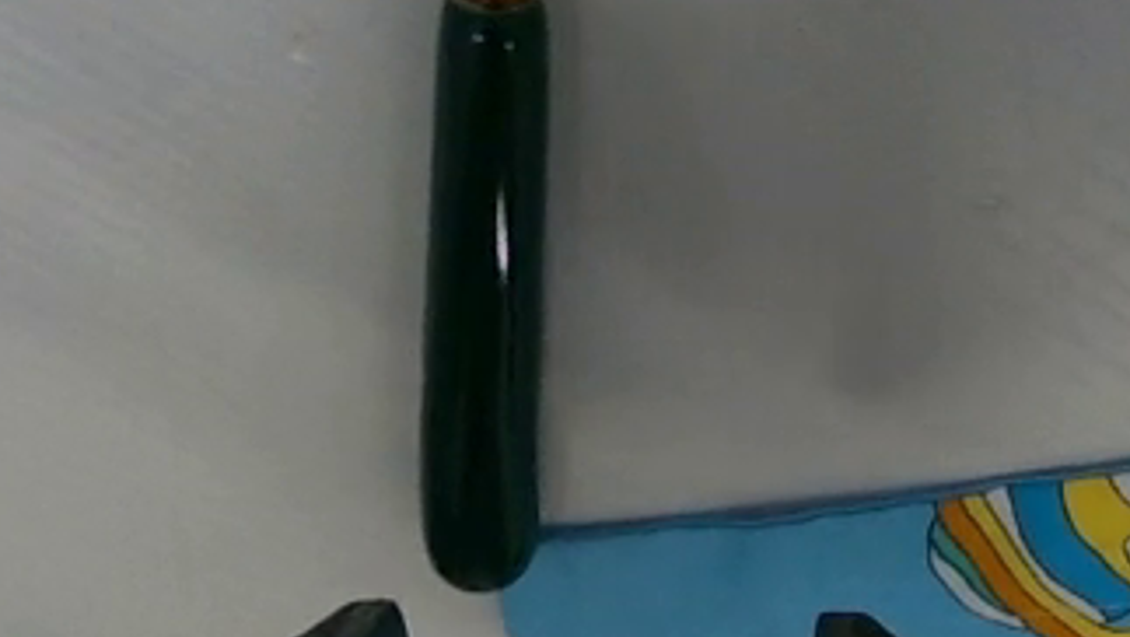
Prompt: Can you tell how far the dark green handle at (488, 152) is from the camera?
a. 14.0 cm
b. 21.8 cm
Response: a

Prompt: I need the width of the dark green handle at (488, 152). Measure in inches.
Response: 0.5 in

